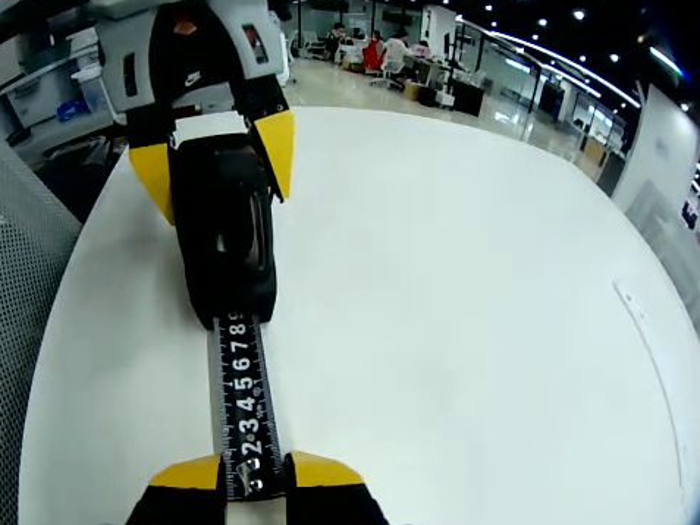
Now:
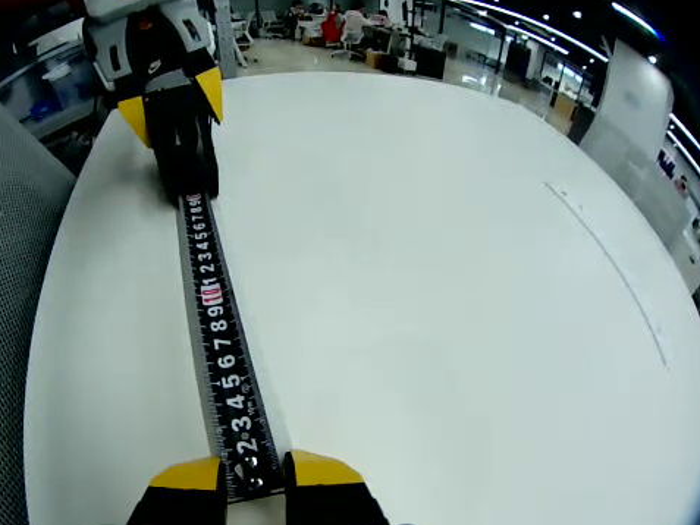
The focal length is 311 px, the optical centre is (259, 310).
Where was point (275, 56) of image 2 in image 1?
[313, 78]
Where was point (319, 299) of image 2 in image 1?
[397, 514]
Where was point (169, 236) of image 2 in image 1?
[199, 380]
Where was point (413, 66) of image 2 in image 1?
[450, 101]
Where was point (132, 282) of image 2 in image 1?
[146, 451]
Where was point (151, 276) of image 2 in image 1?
[174, 449]
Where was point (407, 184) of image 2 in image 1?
[502, 308]
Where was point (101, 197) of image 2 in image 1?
[108, 272]
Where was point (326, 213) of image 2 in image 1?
[417, 364]
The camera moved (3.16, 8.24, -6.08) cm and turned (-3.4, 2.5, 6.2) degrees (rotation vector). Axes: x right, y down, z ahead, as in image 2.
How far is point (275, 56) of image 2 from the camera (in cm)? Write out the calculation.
Same point in image 1: (313, 78)
Lens distortion: too large to triangulate
Estimated depth ≈ 328.1 cm
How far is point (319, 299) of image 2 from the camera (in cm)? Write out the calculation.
Same point in image 1: (397, 514)
Lens distortion: too large to triangulate
Estimated depth ≈ 17.4 cm
